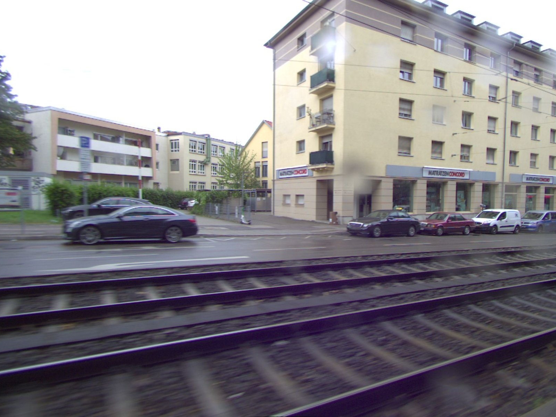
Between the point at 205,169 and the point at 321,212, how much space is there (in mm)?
35047

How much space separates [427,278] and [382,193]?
59.3 ft

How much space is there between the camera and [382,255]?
39.3 ft

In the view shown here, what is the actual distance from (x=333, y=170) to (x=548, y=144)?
1120 inches

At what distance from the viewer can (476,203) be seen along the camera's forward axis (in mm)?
30804

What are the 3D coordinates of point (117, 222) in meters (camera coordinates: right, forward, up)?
(-5.65, 12.22, -0.46)

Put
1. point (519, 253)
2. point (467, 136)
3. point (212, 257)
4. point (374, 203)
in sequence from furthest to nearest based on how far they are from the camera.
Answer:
1. point (467, 136)
2. point (374, 203)
3. point (519, 253)
4. point (212, 257)

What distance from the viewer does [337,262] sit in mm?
9690

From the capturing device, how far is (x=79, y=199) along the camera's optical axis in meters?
21.7

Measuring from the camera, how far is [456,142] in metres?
29.1

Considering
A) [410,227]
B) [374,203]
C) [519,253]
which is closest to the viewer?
[519,253]

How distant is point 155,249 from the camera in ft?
41.6

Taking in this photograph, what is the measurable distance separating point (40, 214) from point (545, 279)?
2536 cm

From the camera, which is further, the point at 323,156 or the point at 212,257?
the point at 323,156

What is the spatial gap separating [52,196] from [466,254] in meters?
20.8

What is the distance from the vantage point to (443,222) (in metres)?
21.3

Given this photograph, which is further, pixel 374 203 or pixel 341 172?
pixel 374 203

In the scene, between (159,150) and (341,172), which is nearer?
(341,172)

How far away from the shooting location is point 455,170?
29.1 metres

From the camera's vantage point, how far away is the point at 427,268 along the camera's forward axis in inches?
382

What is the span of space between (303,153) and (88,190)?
50.7 ft

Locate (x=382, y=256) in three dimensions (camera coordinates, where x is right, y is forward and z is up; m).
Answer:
(3.14, 10.22, -1.41)

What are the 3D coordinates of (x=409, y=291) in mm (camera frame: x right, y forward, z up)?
(2822, 7260, -1715)
